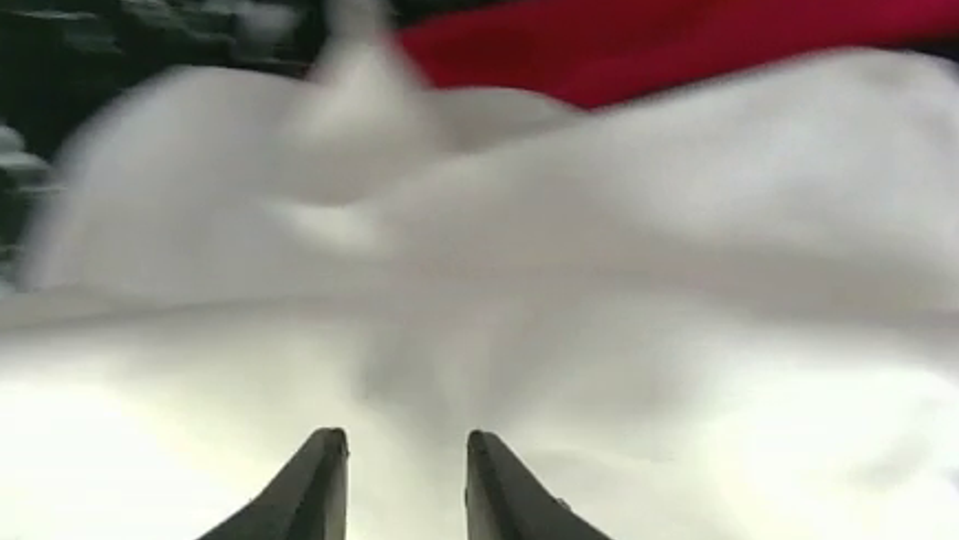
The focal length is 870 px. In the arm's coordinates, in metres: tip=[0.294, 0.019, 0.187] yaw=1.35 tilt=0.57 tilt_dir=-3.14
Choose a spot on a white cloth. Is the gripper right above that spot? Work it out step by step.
White cloth: at (739, 305)
Spot straight below the gripper: (414, 414)
Gap right in the picture ≈ 0.060 m
Gap up in the picture ≈ 0.021 m
Picture right, in the arm's axes = (cos(yaw), sin(yaw)) = (cos(1.35), sin(1.35)) = (0.219, 0.976)
Picture up, in the arm's axes = (-sin(yaw), cos(yaw)) = (-0.976, 0.219)
Move = gap right × picture right + gap up × picture up = 0.060 × (0.219, 0.976) + 0.021 × (-0.976, 0.219) = (-0.007, 0.063) m
New position = tip + move = (0.294, 0.019) + (-0.007, 0.063) = (0.287, 0.082) m
Length of the move = √((-0.007)² + 0.063²) = 0.063 m
Lined up (within 0.02 m)? 0.063 ≥ 0.02, so no
